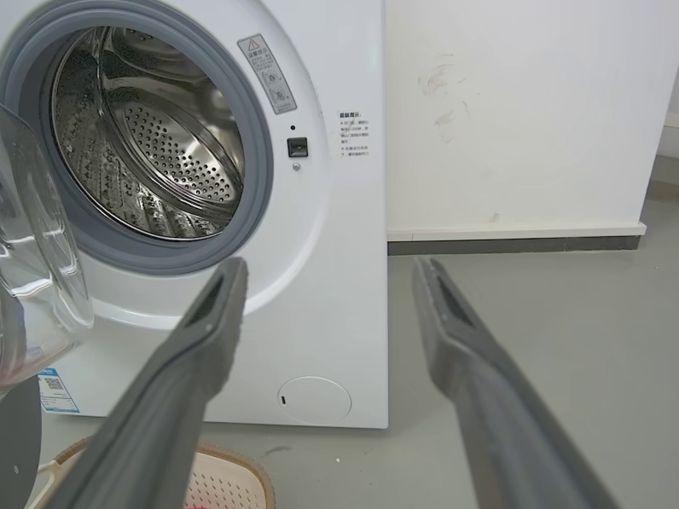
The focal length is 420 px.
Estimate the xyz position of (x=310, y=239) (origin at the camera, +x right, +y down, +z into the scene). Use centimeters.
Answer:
(-3.8, -1.9, 51.7)

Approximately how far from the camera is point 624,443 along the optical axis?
26.16 inches

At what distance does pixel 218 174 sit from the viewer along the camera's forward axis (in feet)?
2.917

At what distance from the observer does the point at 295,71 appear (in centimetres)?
42.6

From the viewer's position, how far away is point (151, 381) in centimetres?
7.5

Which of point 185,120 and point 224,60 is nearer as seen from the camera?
point 224,60

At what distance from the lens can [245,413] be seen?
0.681 m

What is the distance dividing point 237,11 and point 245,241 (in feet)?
0.857

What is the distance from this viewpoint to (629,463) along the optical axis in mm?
636

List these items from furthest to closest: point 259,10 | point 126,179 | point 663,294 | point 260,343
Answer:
1. point 663,294
2. point 126,179
3. point 260,343
4. point 259,10

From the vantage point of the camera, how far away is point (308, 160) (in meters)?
0.474

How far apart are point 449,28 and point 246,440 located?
0.907 m

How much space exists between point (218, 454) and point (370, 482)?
247 mm

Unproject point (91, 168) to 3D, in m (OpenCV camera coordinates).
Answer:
(-0.462, -0.161, 0.760)

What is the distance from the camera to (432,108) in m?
0.986

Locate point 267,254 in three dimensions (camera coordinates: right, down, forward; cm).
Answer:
(-9.4, 0.0, 54.2)

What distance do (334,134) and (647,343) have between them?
2.574 feet

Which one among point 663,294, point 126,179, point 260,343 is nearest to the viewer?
point 260,343

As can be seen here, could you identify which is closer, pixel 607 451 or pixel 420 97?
pixel 607 451

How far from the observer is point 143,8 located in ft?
1.344

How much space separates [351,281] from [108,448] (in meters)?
0.472

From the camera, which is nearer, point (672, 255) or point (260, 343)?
point (260, 343)

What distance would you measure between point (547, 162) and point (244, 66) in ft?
2.770
